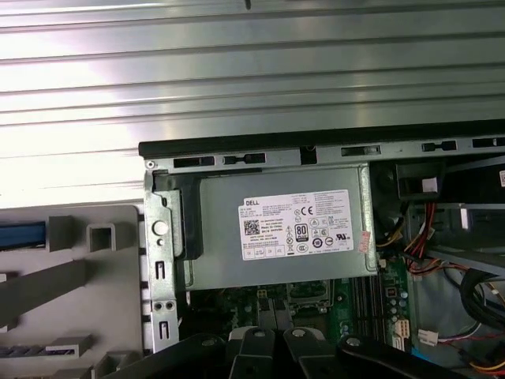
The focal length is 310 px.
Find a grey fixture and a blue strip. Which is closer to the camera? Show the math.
Grey fixture: pixel (80, 276), depth ≈ 35.1 cm
Blue strip: pixel (20, 234), depth ≈ 29.3 cm
Comparison: 29.3 < 35.1
Answer: blue strip
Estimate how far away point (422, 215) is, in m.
0.362
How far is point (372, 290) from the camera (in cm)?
35.1
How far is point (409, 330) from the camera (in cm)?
35.0
